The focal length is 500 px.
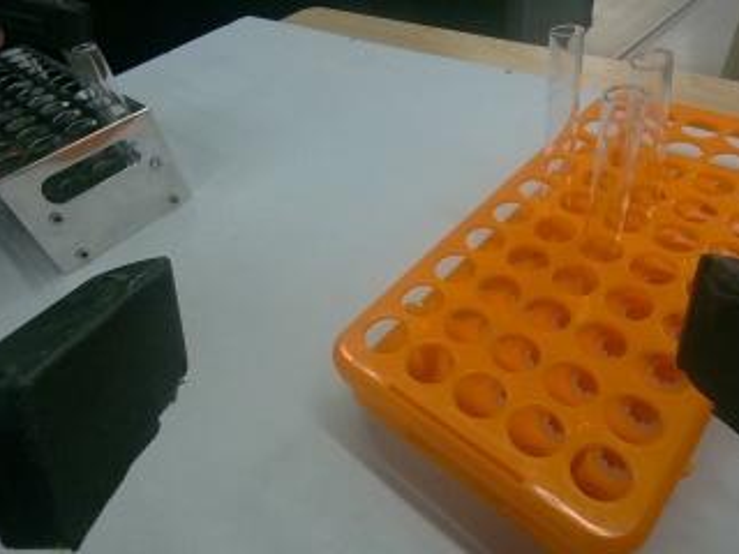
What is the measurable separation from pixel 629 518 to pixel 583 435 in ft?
0.088

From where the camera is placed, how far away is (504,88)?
42.5 cm

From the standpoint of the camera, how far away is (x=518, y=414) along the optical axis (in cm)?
16.8

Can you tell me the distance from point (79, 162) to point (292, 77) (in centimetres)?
24.8

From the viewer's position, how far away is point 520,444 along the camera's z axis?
6.44 inches

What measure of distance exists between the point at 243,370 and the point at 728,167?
0.262 m

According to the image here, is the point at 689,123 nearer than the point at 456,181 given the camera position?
Yes

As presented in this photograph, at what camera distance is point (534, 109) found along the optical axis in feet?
1.289

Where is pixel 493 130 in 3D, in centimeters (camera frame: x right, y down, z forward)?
(9.5, -11.3, 38.1)

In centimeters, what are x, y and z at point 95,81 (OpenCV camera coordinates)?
(-17.6, -12.6, 33.0)

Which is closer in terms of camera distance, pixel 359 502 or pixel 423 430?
pixel 423 430

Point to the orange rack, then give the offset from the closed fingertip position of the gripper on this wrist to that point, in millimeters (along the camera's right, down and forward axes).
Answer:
[599,322], offset (73, 11, 75)

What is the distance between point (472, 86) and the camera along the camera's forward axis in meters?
0.436

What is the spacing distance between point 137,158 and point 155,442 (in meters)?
0.198

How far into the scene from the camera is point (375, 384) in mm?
186

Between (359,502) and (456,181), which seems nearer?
(359,502)

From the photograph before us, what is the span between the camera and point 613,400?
0.166 m

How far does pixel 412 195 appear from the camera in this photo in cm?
34.1
